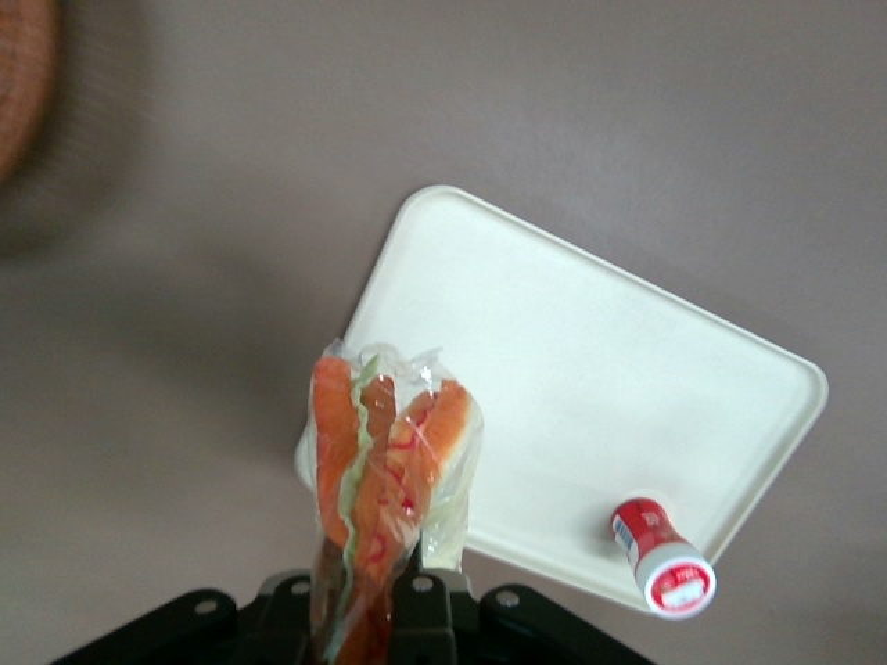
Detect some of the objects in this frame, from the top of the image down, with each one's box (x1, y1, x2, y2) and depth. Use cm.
- white tray: [345, 186, 827, 611], 44.0 cm
- red and white bottle: [611, 497, 717, 619], 39.8 cm

